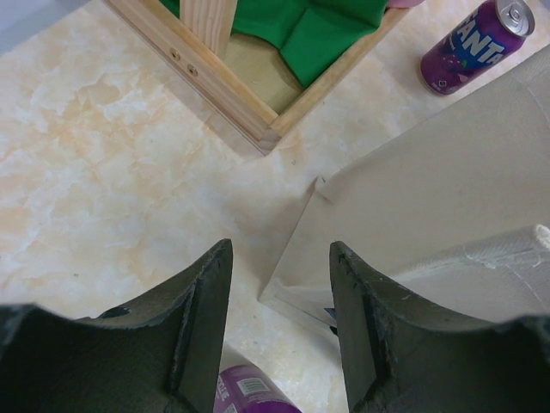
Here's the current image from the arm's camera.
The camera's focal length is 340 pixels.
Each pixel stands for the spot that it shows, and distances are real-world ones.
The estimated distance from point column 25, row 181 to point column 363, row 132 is 34.6 cm.
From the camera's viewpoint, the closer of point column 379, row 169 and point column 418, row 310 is point column 418, row 310.
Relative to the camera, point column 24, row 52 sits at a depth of 30.8 cm.
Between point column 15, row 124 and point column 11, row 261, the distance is 12.0 cm.
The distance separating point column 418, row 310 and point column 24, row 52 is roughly 39.2 cm.
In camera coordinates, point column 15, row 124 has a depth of 29.3 cm.
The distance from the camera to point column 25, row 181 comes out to 28.6 cm.
